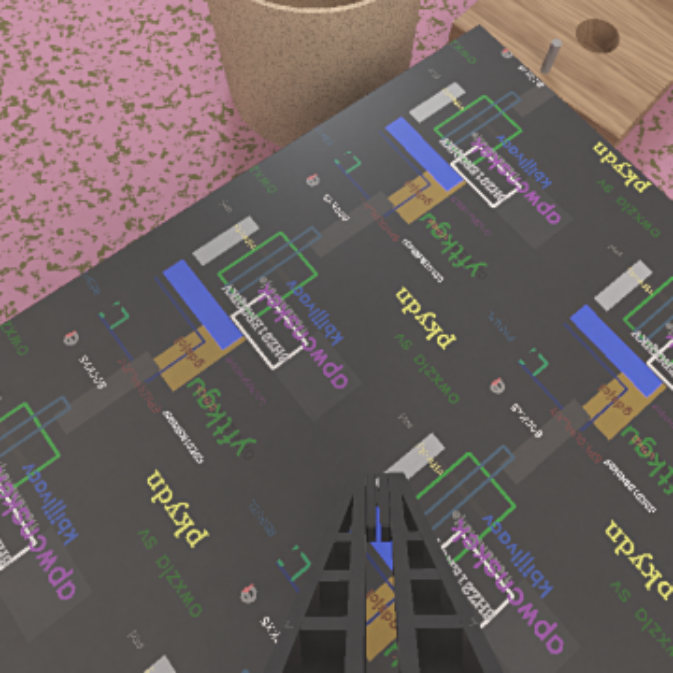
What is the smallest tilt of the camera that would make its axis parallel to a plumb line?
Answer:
19°
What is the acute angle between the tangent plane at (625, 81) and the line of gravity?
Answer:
90°
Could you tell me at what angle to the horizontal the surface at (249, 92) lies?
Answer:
89°
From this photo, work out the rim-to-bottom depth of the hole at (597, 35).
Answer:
1.4 cm
